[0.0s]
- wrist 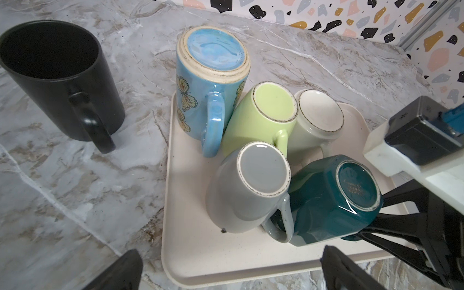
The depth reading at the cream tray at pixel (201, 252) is 20.7 centimeters.
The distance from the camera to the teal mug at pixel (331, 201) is 16.4 centimeters.
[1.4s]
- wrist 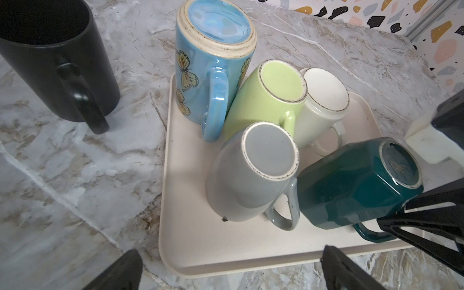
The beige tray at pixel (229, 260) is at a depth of 19.5 centimeters.
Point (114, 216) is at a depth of 18.9 centimeters.
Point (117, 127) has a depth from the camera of 23.2 centimeters.
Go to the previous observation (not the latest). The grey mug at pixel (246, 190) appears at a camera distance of 14.9 centimeters.
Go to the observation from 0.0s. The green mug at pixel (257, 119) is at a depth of 19.4 centimeters.
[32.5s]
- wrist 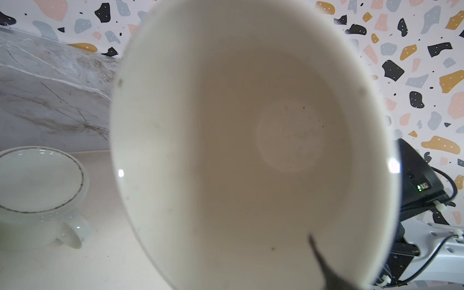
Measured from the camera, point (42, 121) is 29.0 centimeters away.
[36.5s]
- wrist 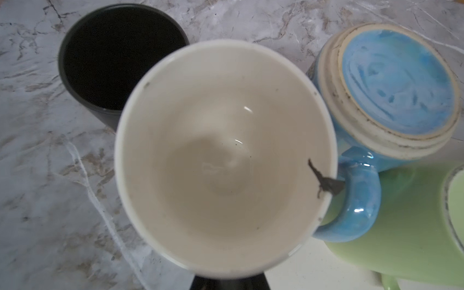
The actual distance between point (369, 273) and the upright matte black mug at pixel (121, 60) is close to 28.8 centimeters.
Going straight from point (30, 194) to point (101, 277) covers 10.3 centimeters.
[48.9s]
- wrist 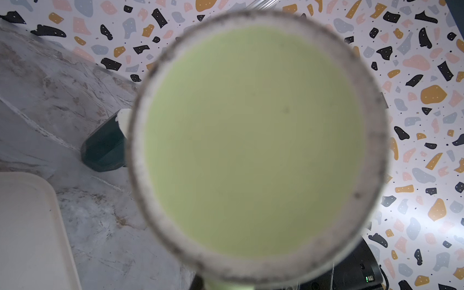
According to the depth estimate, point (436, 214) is 55.3 centimeters from the camera.
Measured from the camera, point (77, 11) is 40.4 centimeters away.
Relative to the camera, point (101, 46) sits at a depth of 49.2 centimeters.
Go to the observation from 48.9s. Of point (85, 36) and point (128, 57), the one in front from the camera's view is point (85, 36).
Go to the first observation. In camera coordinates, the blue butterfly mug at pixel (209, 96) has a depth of 19.6 centimeters.
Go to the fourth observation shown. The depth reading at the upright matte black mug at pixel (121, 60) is 15.5 centimeters.
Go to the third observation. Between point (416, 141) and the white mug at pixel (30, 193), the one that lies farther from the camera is point (416, 141).
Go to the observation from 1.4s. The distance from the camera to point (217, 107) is 17.6 centimeters.
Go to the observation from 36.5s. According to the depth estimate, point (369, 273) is 17.1 centimeters from the camera.
